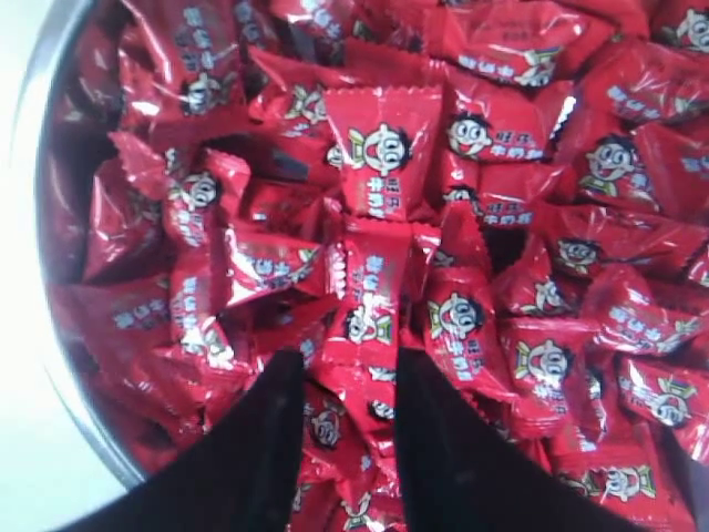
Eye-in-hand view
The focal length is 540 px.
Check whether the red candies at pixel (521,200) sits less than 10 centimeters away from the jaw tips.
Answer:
Yes.
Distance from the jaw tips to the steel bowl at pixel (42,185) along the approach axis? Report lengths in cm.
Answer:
4.3 centimeters.
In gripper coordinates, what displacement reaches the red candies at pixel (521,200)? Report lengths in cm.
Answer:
4.8 centimeters right, 3.0 centimeters up, 4.5 centimeters forward.
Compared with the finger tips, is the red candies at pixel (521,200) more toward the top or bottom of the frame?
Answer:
Top.
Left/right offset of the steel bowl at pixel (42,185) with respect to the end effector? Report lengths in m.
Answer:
0.082 meters left.
